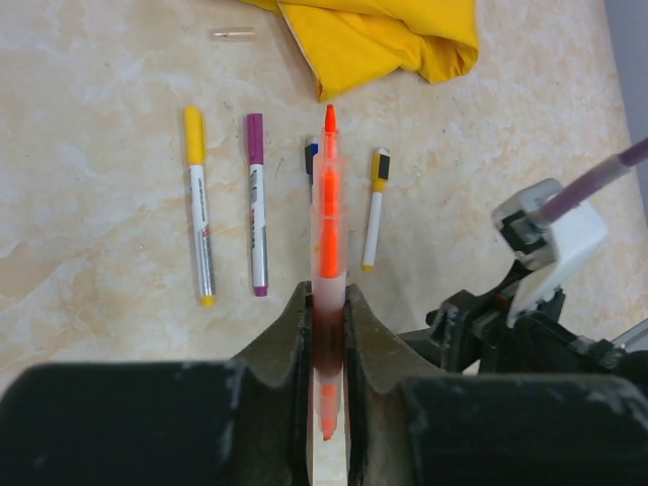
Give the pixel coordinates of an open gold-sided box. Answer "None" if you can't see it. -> None
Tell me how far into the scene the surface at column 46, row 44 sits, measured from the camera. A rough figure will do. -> 0.25 meters
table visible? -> Yep
